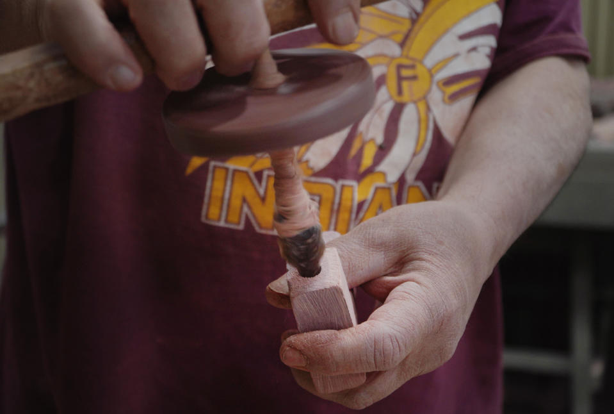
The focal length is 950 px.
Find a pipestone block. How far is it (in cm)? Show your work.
Position in the image: (325, 312)
Endpoints: (326, 248), (337, 391)
Span in pixels = √((337 - 326)² + (391 - 248)²) = 143 px
True span ≈ 8.3 cm
Depth = focal length × true span / span in pixels = 950 × 8.3 / 143 = 55.1 cm
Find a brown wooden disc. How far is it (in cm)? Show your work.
Position in the image: (272, 110)
Endpoints: (166, 131), (372, 81)
Span in pixels = √((372 - 166)² + (131 - 81)²) = 212 px
True span ≈ 10.9 cm
Depth = focal length × true span / span in pixels = 950 × 10.9 / 212 = 48.8 cm
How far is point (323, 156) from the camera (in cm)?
65.0
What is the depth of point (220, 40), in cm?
47.2
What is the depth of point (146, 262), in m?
0.666
